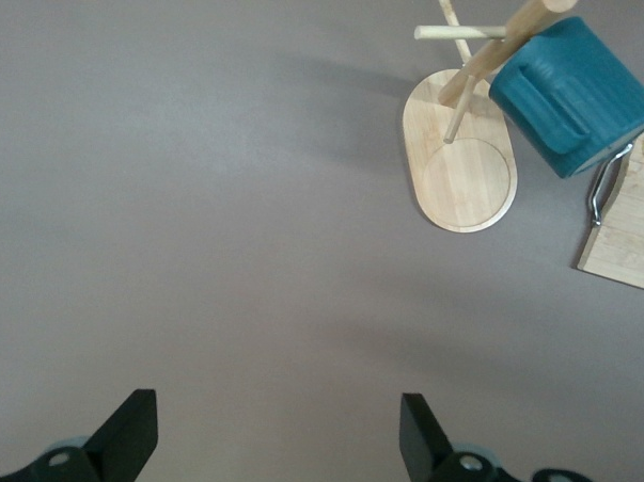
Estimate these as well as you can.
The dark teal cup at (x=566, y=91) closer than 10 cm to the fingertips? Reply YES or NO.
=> NO
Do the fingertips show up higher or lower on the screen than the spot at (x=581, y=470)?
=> higher
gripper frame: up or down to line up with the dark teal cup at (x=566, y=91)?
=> up
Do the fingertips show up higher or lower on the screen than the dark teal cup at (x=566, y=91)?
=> lower
